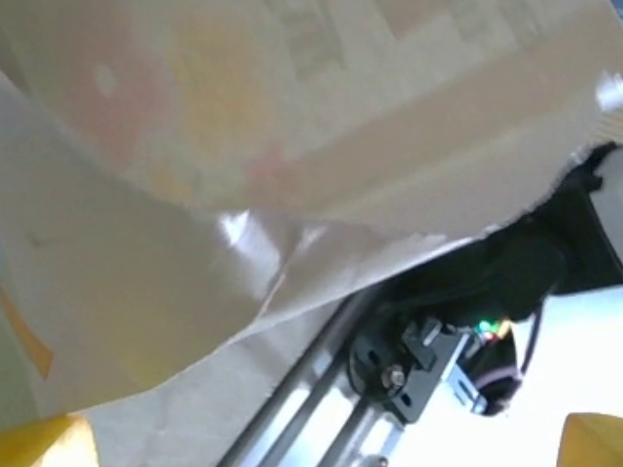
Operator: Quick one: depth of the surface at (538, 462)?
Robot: 51.0 cm
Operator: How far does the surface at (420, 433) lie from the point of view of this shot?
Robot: 43.7 cm
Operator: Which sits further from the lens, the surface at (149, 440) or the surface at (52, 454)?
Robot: the surface at (149, 440)
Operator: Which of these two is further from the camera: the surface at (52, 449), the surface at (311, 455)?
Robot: the surface at (311, 455)
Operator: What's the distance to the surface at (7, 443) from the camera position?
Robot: 8.3 cm
